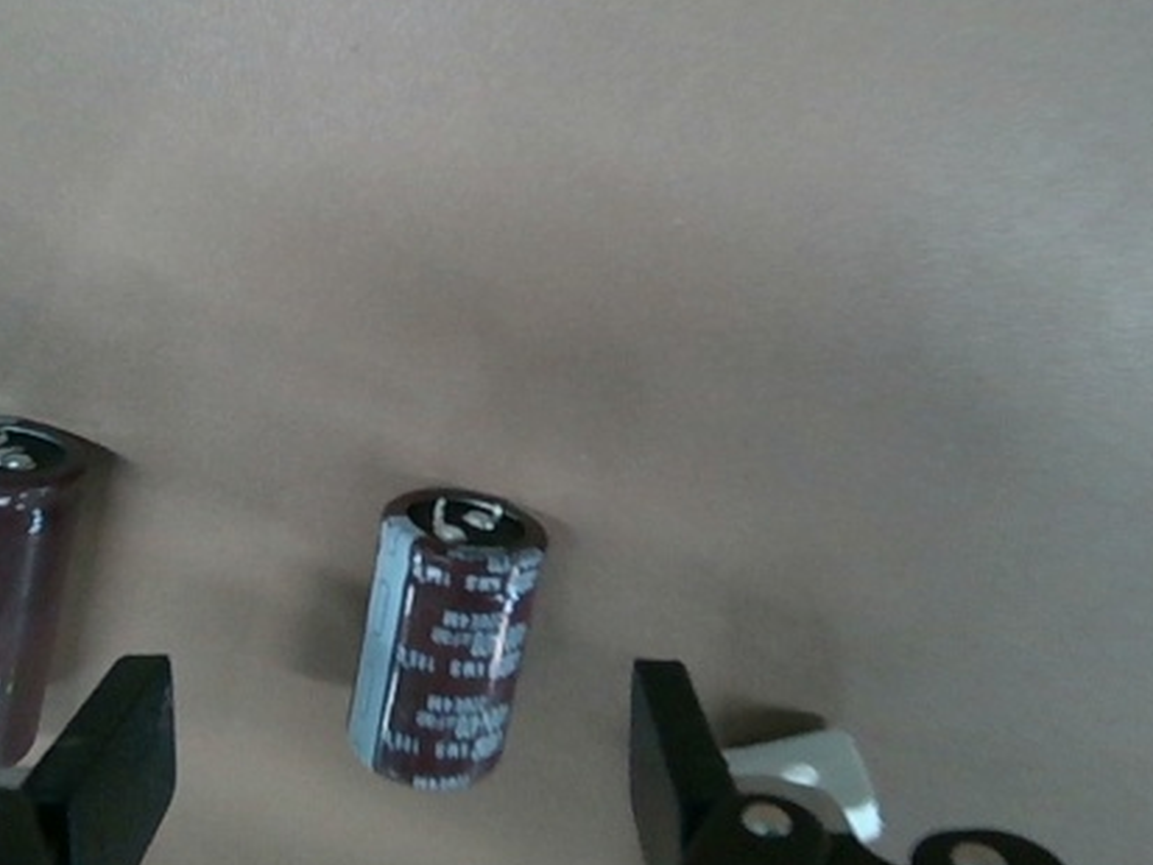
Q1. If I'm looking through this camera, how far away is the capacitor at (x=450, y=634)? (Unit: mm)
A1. 187

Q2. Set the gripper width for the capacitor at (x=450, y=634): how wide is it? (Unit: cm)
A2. 2.8

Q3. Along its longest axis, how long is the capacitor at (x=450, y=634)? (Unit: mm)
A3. 54

